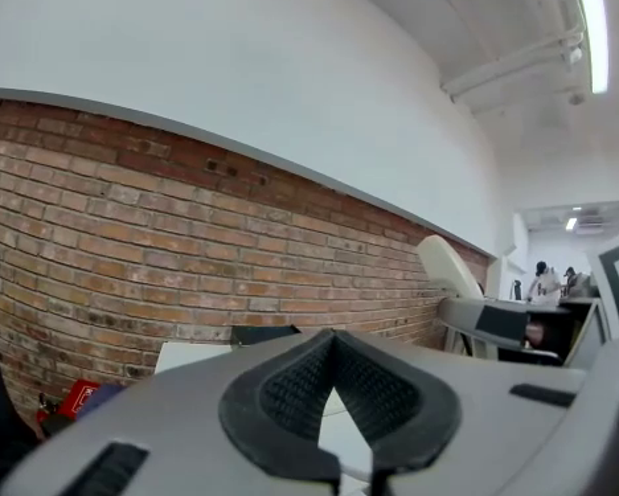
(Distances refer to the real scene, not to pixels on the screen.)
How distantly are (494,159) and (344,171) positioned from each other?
315.3 cm

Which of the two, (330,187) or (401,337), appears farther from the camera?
(401,337)

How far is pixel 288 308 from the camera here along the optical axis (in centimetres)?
81.3

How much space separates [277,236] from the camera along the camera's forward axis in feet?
2.571

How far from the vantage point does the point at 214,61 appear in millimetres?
486

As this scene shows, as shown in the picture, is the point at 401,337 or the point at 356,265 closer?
the point at 356,265

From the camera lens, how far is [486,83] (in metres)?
1.099

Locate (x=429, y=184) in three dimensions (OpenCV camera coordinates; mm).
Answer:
(748, -395, 1078)

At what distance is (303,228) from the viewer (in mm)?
838

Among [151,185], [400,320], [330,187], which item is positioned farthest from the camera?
[400,320]

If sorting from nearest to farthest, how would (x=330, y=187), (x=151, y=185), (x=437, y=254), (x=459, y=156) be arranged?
1. (x=437, y=254)
2. (x=151, y=185)
3. (x=330, y=187)
4. (x=459, y=156)

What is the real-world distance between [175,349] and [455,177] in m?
1.984

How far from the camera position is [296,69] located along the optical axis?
0.631m

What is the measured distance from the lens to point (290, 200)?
2.638ft

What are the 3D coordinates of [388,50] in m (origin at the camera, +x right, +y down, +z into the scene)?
(0.501, -1.344, 0.921)

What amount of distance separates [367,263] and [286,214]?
49.8cm

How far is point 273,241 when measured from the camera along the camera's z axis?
0.777m

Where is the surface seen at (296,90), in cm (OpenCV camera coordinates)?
(-6.3, -60.3, 63.9)

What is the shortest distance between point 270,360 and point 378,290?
1.080 metres

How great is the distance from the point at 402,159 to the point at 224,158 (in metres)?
0.880

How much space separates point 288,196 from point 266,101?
0.371 metres

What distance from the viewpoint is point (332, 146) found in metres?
0.725

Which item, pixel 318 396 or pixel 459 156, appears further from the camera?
pixel 459 156
